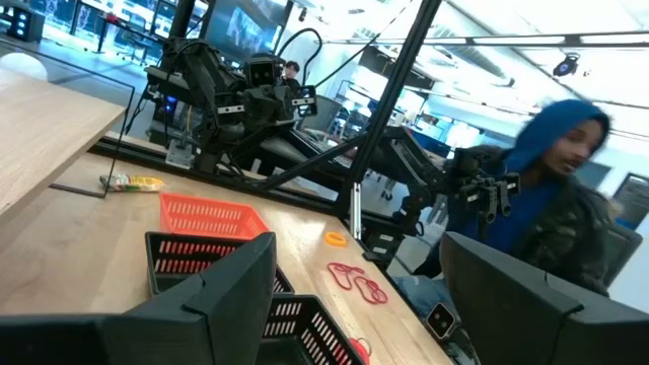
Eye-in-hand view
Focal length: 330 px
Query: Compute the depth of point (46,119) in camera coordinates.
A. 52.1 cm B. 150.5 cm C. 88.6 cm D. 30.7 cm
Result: D
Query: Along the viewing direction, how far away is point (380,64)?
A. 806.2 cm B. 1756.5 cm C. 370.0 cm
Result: C
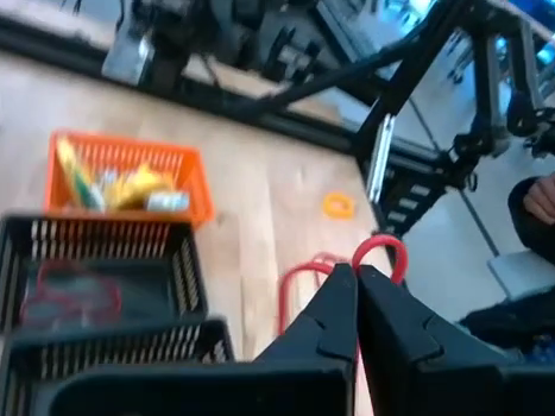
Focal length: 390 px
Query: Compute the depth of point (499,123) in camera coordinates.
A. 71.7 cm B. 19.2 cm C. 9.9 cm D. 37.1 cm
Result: A
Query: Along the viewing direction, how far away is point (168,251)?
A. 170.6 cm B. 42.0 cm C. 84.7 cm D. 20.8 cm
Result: B
